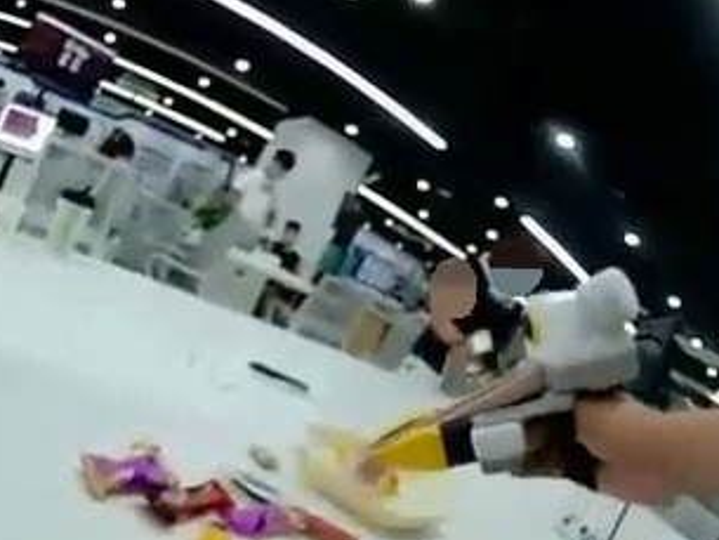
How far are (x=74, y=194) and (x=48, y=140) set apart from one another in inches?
48.43

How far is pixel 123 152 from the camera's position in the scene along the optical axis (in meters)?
2.124

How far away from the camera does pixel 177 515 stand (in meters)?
0.329

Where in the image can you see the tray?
(359, 486)

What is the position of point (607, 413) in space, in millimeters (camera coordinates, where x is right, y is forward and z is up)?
(158, 279, -83)

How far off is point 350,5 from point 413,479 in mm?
3692

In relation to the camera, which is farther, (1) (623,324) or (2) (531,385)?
(2) (531,385)

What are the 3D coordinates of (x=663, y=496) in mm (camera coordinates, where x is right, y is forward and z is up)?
(206, 261, -136)

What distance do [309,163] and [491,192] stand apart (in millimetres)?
1971

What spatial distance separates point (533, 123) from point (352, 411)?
3.630 m

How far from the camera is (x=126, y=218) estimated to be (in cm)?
219.5

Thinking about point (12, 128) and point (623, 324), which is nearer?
point (623, 324)

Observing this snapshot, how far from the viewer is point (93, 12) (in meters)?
4.775

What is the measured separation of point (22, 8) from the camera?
14.799ft

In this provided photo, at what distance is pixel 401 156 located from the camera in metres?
5.386

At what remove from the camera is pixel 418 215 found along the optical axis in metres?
5.330

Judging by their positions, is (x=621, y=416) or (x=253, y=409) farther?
(x=253, y=409)

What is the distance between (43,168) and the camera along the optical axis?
1.821 metres
